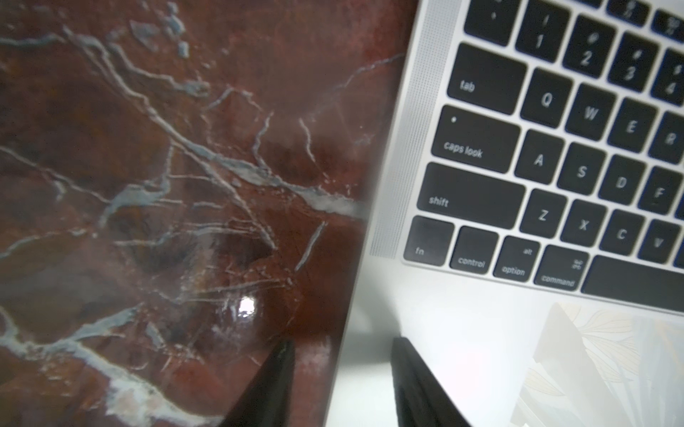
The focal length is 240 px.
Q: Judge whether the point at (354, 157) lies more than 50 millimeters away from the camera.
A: yep
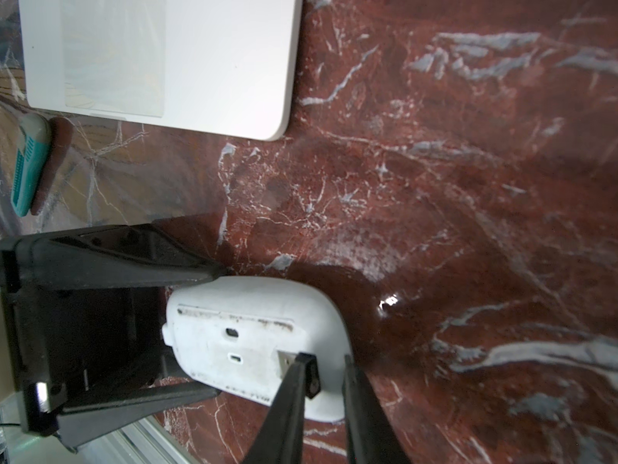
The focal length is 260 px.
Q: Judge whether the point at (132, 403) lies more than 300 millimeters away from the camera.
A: nope
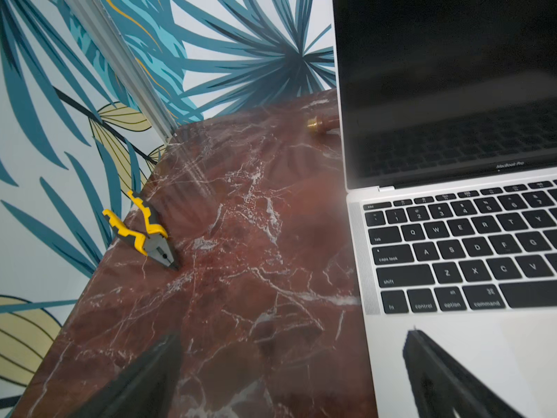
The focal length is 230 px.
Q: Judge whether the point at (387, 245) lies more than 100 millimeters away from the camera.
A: yep
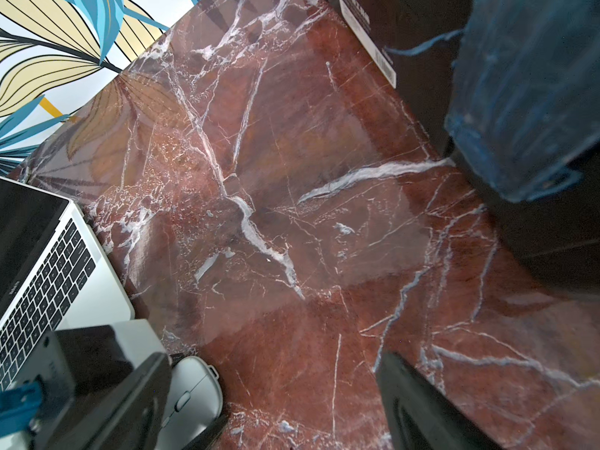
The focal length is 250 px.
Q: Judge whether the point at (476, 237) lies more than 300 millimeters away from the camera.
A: nope
